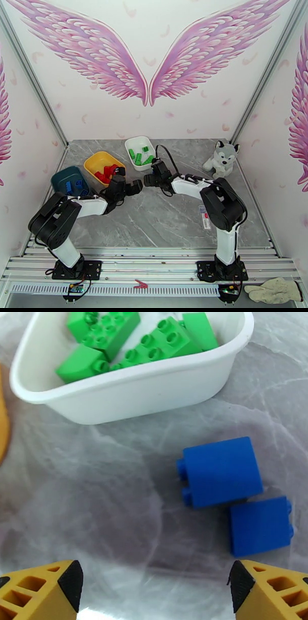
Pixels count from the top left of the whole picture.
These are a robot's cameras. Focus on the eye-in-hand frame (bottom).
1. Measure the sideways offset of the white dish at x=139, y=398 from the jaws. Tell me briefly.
Probably 0.011 meters left.
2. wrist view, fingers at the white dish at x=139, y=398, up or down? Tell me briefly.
Direction: up.
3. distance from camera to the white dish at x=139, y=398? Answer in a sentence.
That's 0.120 meters.
